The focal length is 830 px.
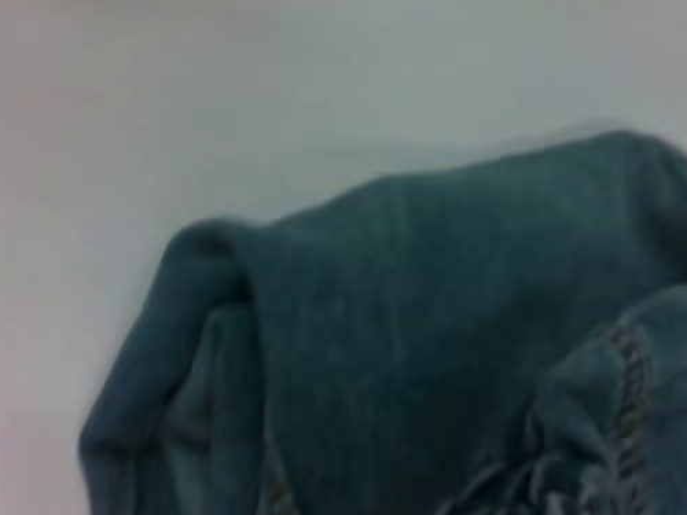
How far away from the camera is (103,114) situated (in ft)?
0.728

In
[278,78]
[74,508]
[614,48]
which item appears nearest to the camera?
[74,508]

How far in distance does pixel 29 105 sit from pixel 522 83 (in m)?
0.170

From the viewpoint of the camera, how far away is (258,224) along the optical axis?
23.5 centimetres

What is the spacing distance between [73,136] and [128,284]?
41 millimetres

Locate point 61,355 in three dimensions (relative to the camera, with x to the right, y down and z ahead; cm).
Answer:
(-6.6, 2.3, 20.0)

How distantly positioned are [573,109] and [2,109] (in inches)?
7.83

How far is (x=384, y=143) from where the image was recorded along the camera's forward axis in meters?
0.264

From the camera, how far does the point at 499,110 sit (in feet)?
0.957

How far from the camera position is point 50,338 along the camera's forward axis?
0.200 m

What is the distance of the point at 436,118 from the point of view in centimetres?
27.7

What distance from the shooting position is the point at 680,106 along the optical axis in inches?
13.44

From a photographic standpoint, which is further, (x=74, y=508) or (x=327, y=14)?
(x=327, y=14)

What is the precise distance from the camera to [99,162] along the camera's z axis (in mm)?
218

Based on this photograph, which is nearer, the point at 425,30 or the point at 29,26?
the point at 29,26

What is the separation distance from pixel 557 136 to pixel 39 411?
19.9 cm

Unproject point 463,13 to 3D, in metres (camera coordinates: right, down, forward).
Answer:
(0.043, -0.087, 0.295)
